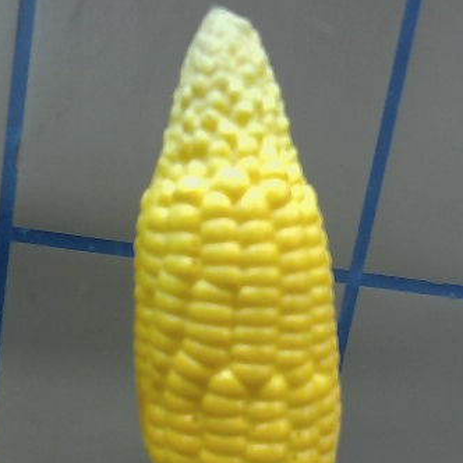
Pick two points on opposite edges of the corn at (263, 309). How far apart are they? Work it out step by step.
Physical size ~ 4.1 cm
Opposite edges: (136, 313), (332, 307)
Size in pixels = sqrt((332 - 136)**2 + (313 - 307)**2) = 196 px
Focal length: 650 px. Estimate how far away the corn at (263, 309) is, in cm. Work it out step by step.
Depth = focal length * physical size / size in pixels = 650 * 4.1 / 196 = 13.6 cm
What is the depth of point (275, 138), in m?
0.13
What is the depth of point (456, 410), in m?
0.48
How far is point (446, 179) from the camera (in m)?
0.44
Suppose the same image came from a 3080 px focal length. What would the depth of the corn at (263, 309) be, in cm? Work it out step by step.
Depth = focal length * physical size / size in pixels = 3080 * 4.1 / 196 = 64.4 cm
